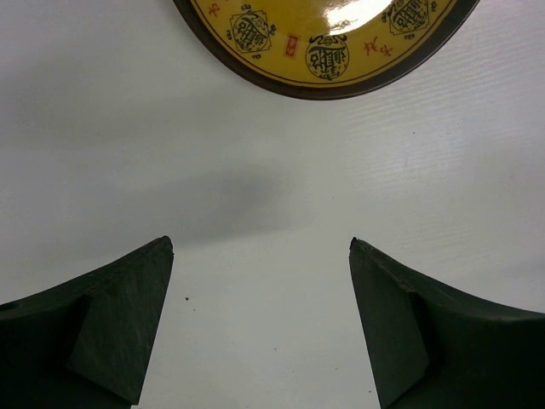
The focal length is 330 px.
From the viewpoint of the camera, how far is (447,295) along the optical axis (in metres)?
0.083

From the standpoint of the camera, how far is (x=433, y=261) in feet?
0.810

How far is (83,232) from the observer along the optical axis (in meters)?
0.224

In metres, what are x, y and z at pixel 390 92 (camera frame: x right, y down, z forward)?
(0.064, -0.062, 0.184)

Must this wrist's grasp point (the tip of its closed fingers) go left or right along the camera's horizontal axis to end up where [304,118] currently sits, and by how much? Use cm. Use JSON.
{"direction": "right", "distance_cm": 2.3}

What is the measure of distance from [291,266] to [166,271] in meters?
0.120

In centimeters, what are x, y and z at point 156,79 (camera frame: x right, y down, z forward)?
(-6.4, -6.7, 17.7)

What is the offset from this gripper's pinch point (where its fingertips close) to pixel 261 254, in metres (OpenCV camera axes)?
(-0.003, 0.017, 0.089)

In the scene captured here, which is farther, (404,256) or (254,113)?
(404,256)

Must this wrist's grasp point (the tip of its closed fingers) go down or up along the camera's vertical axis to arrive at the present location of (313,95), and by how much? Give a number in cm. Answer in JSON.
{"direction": "up", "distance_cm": 7.5}

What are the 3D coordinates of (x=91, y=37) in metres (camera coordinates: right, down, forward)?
(-0.092, -0.084, 0.166)

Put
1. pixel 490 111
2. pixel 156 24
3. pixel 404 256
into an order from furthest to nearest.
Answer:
pixel 404 256
pixel 490 111
pixel 156 24

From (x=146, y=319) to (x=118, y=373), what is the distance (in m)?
0.022

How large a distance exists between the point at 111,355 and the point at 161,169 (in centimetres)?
12.9

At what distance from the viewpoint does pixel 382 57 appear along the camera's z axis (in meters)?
0.167

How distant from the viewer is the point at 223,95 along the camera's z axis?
0.597ft

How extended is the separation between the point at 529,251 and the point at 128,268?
0.274m

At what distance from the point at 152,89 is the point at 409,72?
13.4 centimetres

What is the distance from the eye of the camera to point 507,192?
21.9cm

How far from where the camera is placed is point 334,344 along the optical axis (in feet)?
0.959

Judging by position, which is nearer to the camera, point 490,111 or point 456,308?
point 456,308

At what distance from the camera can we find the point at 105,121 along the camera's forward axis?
7.36 inches

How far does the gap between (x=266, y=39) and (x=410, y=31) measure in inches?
2.79

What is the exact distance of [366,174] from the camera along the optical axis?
20.9 centimetres

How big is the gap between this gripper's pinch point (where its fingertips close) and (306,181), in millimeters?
74

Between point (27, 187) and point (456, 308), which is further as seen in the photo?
point (27, 187)

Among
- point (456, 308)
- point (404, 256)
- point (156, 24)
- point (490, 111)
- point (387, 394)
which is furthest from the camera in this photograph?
point (404, 256)
